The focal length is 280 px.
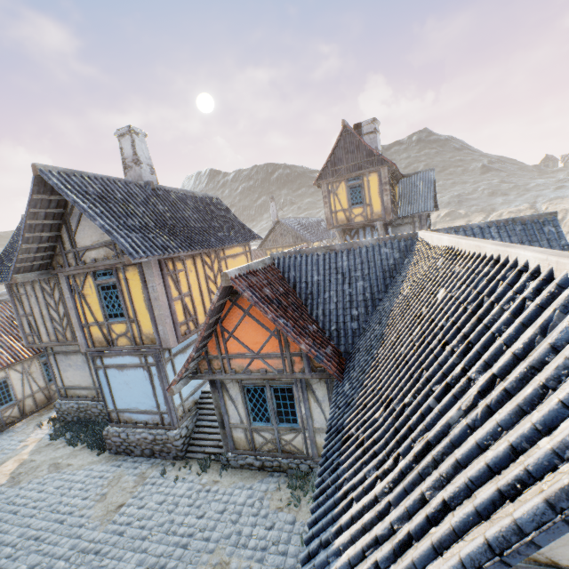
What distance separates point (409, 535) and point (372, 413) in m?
1.90

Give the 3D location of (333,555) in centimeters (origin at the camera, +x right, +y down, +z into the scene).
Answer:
(47, 257, 270)

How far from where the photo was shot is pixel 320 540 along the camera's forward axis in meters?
2.99

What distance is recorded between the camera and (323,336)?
7543mm

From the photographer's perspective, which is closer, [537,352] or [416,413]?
[537,352]

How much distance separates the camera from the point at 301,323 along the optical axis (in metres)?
7.27

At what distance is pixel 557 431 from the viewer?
157cm

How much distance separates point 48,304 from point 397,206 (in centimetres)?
2133

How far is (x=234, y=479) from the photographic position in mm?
8680

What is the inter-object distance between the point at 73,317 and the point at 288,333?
8.68m

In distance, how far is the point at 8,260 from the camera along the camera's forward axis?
1235cm

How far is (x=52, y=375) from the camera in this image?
1352cm

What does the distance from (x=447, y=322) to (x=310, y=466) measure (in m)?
7.03

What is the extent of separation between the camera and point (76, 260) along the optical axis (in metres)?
9.63

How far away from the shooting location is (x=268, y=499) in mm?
7844

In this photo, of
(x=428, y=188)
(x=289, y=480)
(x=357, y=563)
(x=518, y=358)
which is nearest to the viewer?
(x=518, y=358)

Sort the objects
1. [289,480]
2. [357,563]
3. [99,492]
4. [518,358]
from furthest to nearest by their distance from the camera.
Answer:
[99,492] → [289,480] → [357,563] → [518,358]

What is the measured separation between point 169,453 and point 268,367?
5.63 m

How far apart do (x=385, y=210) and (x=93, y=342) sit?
16110 mm

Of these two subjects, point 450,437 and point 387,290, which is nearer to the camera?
point 450,437

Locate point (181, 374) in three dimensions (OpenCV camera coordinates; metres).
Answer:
(-2.74, 2.41, 7.59)

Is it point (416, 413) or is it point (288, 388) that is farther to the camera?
point (288, 388)

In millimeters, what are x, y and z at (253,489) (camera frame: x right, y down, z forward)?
(-887, 5926, 8227)
